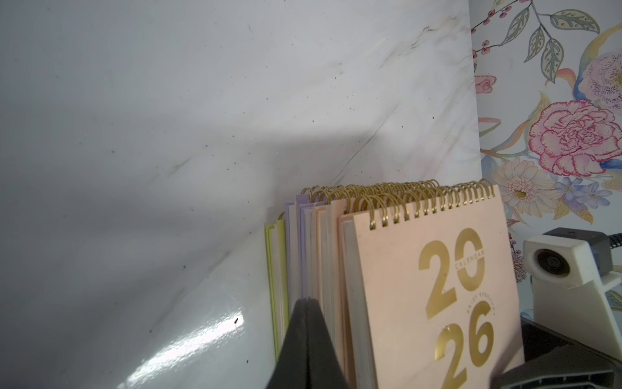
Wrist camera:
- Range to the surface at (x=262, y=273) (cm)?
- Looks like 14.0 cm.
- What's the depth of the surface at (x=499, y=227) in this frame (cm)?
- It's roughly 16.1 cm from the lens.
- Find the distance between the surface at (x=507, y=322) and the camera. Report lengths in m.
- 0.163 m, roughly.
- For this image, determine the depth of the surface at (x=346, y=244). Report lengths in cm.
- It's 9.5 cm away.
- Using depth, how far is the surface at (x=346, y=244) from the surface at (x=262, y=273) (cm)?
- Somewhere around 7.0 cm.
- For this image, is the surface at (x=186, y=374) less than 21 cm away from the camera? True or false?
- true
